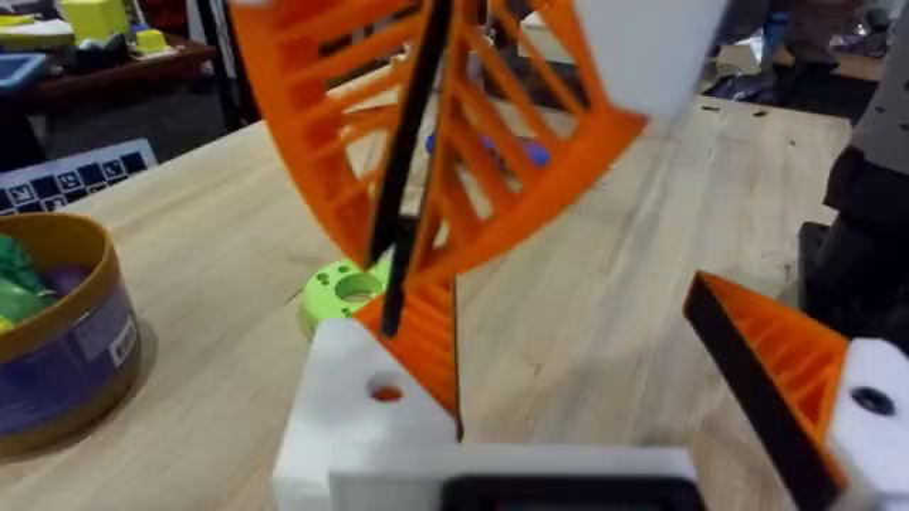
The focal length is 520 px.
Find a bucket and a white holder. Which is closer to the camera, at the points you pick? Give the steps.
Bucket: at (58, 341), depth ≈ 28.9 cm
White holder: at (361, 425), depth ≈ 9.9 cm
Compare the depths: 9.9 < 28.9
Closer to the camera: white holder
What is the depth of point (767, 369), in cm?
12.5
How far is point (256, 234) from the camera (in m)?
0.518
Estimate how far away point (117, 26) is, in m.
1.418
